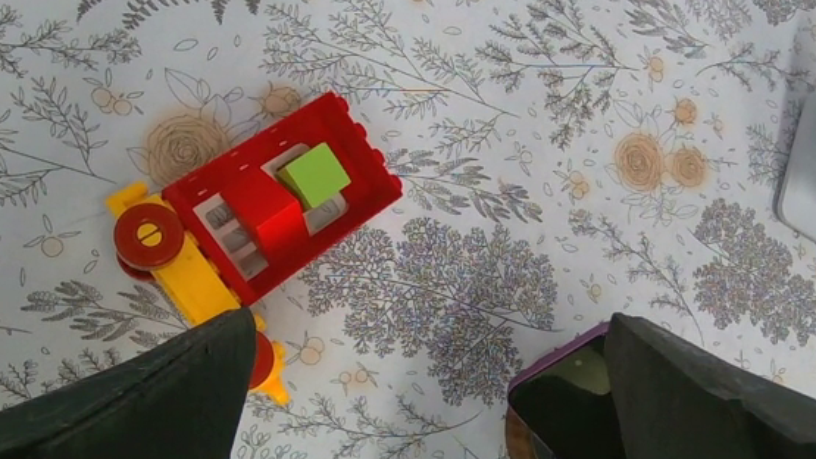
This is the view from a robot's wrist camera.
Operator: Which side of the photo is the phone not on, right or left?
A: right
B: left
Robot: B: left
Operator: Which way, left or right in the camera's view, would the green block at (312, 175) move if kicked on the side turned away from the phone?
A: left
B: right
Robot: B: right
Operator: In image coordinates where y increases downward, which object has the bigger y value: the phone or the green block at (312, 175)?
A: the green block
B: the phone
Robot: B: the phone
